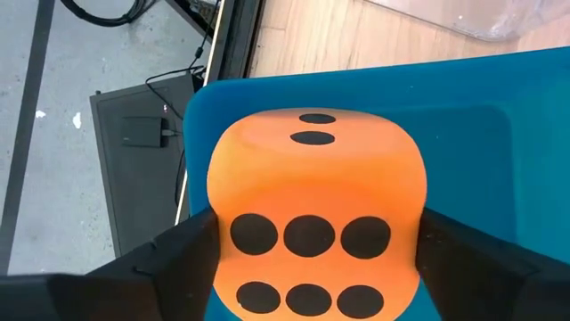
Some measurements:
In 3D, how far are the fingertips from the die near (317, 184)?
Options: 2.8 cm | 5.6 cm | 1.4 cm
2.8 cm
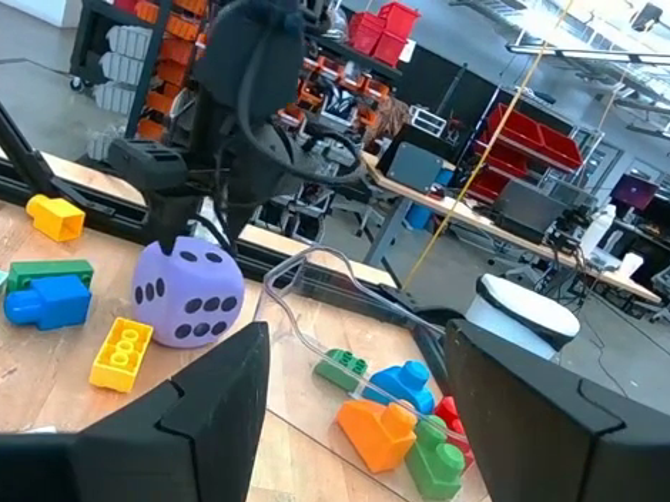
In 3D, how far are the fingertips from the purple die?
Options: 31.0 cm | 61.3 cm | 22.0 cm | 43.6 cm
31.0 cm
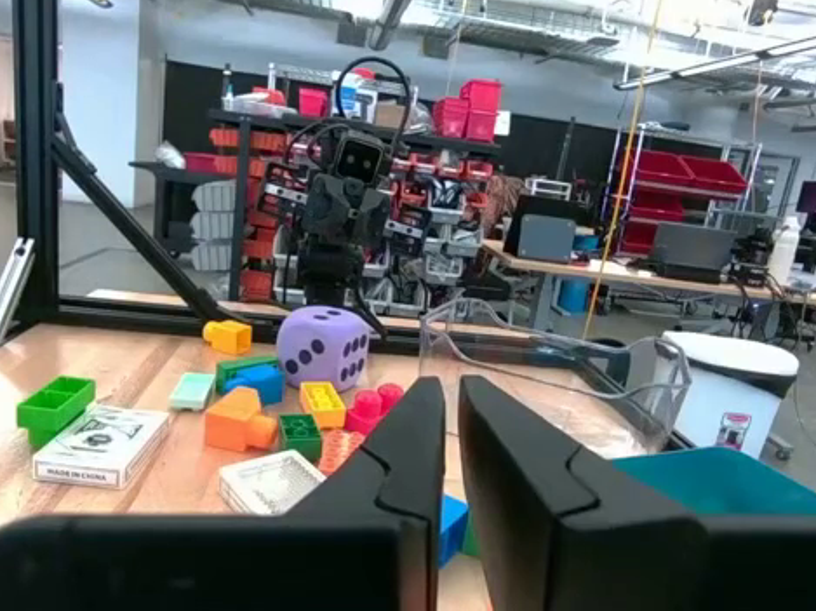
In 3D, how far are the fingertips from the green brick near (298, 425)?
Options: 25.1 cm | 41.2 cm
41.2 cm
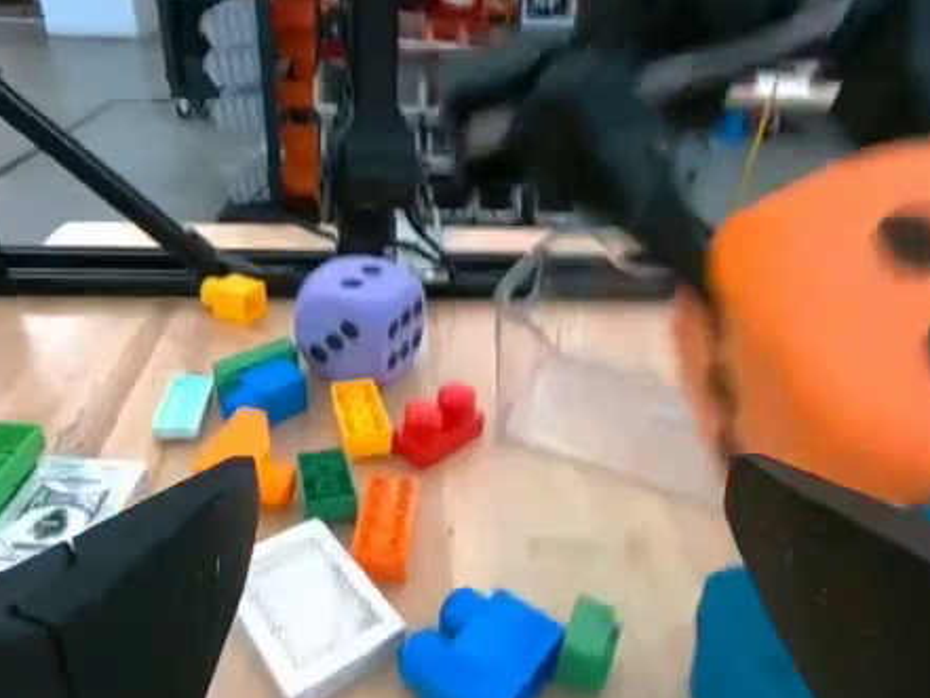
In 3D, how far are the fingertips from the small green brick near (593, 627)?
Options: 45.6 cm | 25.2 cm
25.2 cm
